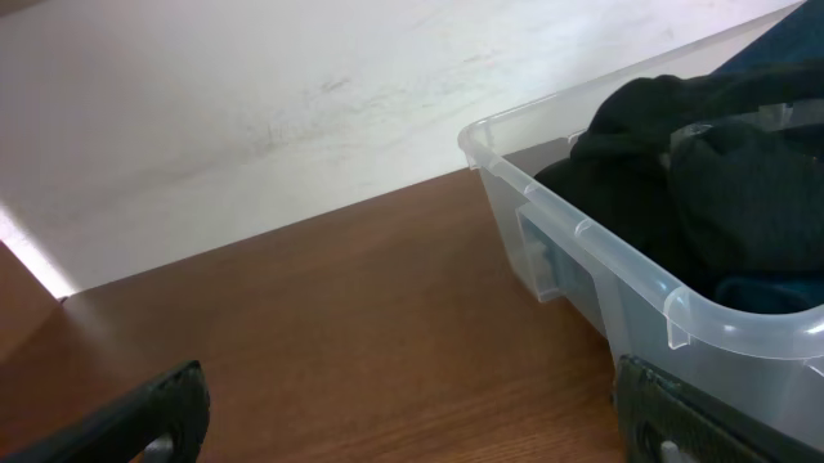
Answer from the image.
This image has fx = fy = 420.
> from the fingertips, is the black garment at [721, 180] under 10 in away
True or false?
true
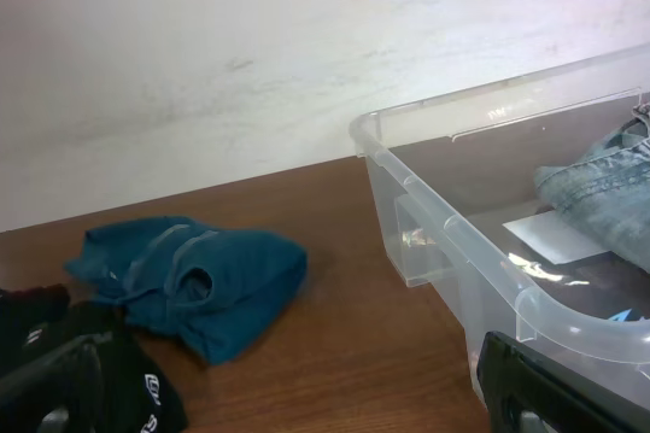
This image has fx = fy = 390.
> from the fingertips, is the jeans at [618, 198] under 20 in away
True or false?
true
